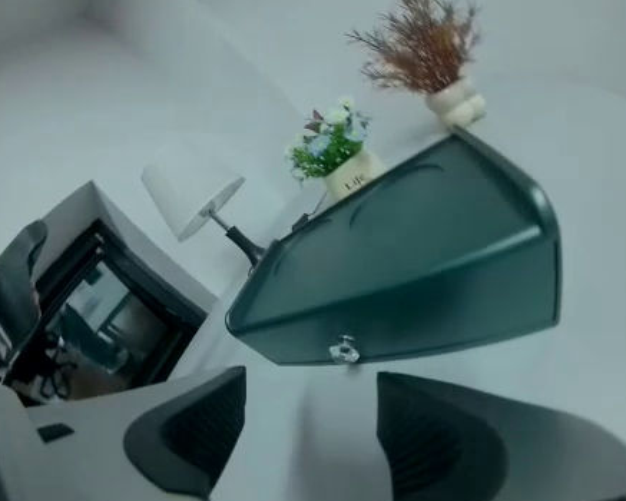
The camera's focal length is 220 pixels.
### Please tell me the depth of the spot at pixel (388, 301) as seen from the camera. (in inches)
~3.9 in

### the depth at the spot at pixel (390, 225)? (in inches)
~5.2 in

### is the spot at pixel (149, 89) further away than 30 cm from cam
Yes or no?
Yes

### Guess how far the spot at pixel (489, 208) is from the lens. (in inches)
~3.1 in

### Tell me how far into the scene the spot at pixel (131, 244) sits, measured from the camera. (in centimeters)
~69.4 cm

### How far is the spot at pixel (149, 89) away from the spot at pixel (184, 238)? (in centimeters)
~88.4 cm

